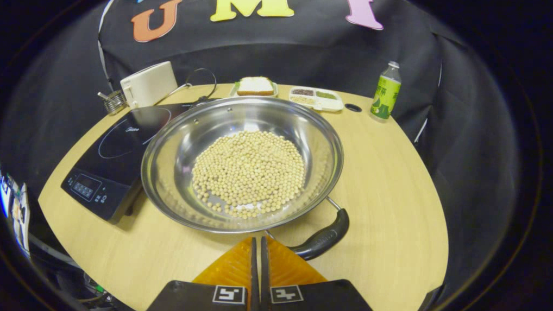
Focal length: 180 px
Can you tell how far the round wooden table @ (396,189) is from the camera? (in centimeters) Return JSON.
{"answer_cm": 26}
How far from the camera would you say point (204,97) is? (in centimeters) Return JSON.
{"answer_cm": 49}
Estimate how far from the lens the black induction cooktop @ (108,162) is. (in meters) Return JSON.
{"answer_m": 0.21}
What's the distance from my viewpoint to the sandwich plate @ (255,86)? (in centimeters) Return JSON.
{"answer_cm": 52}
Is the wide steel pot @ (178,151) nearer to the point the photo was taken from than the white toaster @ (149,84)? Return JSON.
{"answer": true}
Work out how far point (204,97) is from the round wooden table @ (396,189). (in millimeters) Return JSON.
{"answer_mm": 569}
